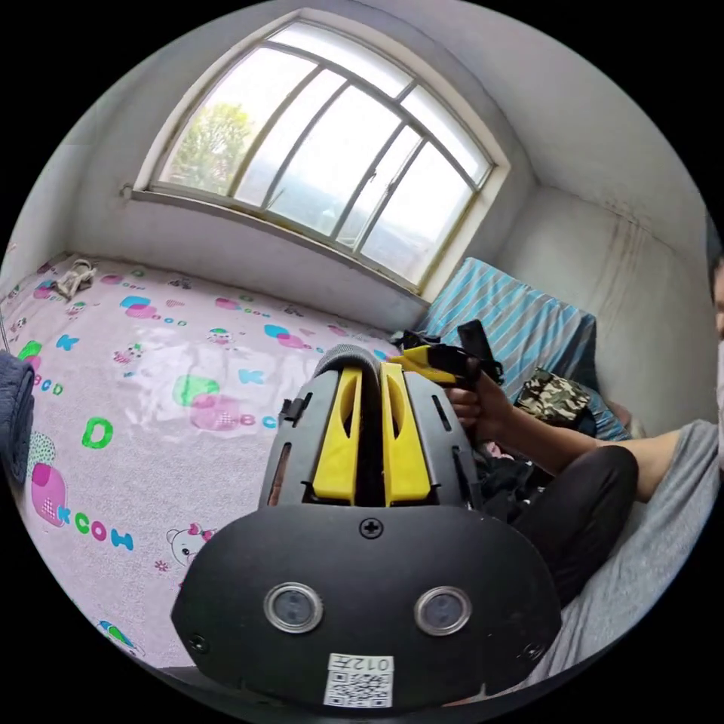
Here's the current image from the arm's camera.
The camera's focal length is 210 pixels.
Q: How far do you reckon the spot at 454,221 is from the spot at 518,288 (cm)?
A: 116.3 cm
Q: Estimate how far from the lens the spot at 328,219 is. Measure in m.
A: 1.501 m
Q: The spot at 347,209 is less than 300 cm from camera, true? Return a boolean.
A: true
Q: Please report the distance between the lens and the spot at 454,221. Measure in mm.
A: 1960 mm
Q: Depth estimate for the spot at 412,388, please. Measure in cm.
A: 10.2 cm
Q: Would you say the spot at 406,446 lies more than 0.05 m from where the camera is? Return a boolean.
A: true
